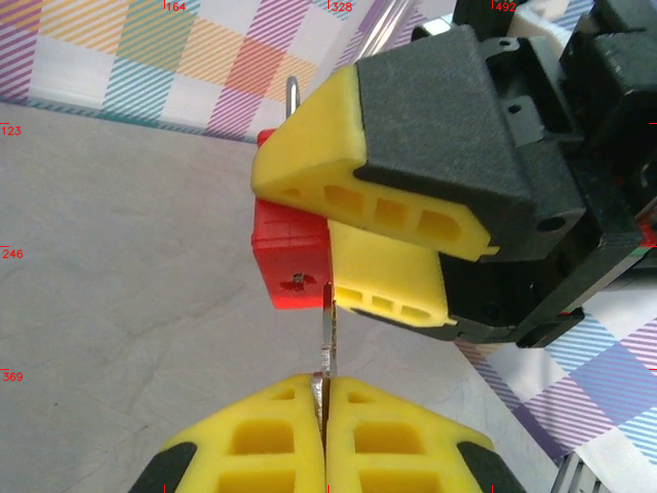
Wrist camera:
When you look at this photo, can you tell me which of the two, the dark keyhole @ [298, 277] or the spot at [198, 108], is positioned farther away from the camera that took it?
I'd go with the spot at [198, 108].
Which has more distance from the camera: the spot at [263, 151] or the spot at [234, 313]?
The spot at [234, 313] is further.
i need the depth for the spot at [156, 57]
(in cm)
56.8 cm or so.
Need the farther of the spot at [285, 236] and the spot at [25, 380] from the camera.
Probably the spot at [25, 380].
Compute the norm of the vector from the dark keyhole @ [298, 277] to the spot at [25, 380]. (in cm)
It's about 27.5 cm.
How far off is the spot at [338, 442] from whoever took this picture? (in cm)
Approximately 6.4 cm.
